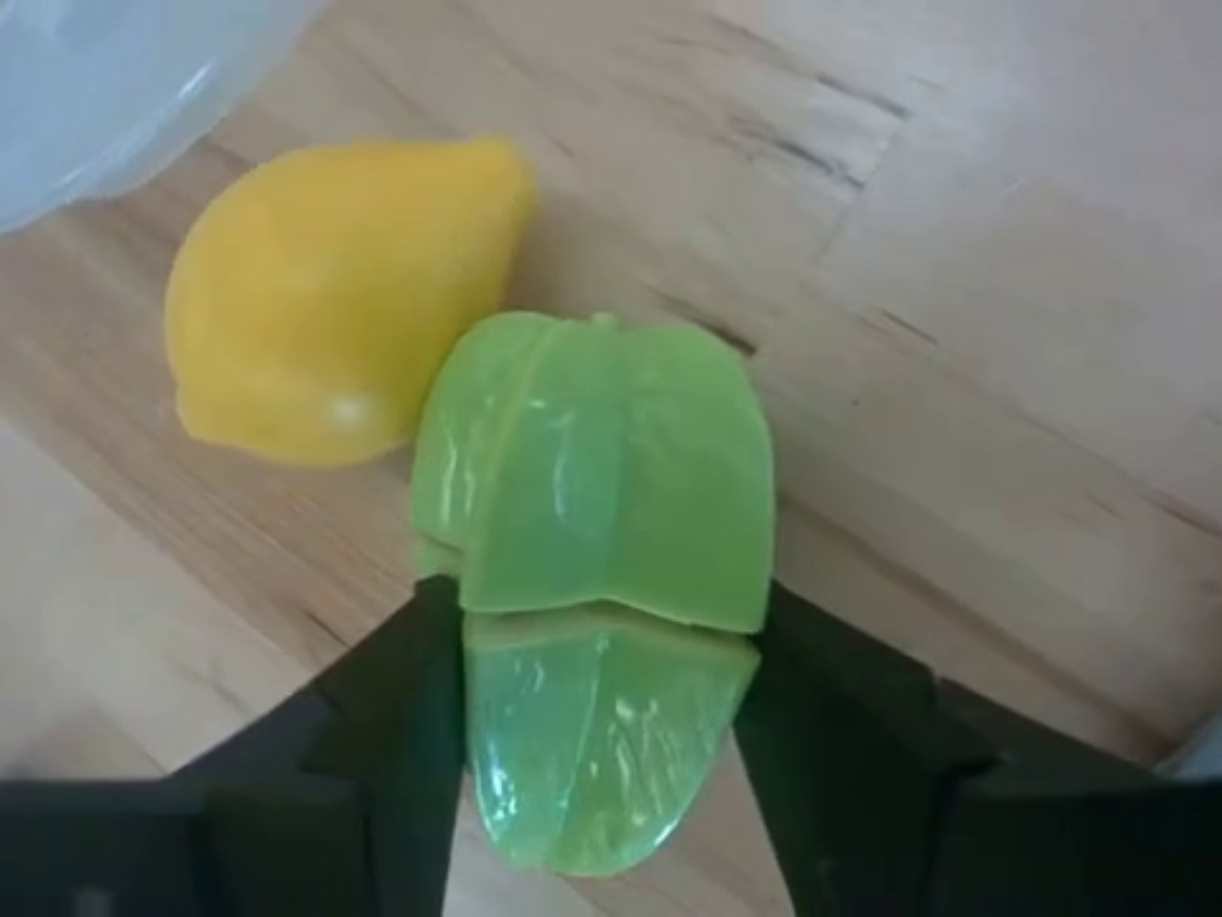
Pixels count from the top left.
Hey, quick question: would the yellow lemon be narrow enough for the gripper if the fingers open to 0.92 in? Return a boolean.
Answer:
False
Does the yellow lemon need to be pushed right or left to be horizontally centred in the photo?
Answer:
Right
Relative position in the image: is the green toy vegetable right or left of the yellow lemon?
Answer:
Right
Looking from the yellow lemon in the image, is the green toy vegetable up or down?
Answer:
Down
